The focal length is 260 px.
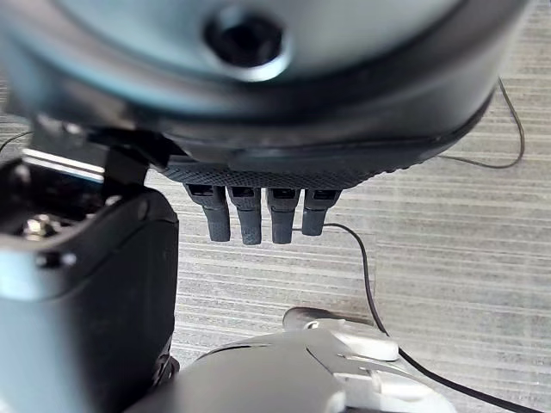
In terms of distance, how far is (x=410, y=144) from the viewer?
6.7 centimetres

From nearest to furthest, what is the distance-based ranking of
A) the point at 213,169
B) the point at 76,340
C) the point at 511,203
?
the point at 76,340, the point at 213,169, the point at 511,203

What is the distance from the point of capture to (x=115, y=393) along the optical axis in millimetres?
59

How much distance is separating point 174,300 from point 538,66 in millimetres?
906

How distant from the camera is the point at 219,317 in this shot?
24.26 inches

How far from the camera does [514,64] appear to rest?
602 mm

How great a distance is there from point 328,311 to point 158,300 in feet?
1.862

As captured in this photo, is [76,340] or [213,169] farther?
[213,169]

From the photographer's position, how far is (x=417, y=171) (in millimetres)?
592

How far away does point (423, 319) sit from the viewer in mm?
552

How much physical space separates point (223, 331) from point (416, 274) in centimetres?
45.4

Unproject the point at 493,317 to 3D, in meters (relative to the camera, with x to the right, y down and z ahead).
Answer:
(0.450, 0.209, 0.532)

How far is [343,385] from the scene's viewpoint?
128mm

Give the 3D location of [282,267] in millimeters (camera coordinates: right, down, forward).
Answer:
(19, 121, 608)

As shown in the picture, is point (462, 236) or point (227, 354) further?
point (462, 236)

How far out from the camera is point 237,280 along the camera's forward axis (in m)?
0.620

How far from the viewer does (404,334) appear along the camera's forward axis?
0.557 metres

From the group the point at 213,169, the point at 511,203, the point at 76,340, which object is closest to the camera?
the point at 76,340

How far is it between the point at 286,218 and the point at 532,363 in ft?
2.244

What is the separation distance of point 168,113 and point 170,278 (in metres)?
0.043

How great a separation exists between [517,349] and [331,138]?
2.367 ft

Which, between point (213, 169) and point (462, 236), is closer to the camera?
point (213, 169)

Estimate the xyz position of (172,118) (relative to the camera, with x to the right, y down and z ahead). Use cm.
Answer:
(-2.1, -2.0, 5.3)
